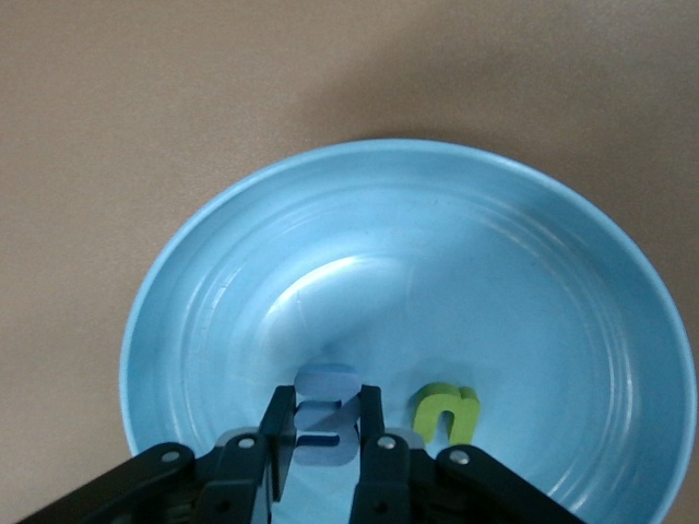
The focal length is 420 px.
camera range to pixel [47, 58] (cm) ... 15.4
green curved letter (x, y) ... [447, 413]
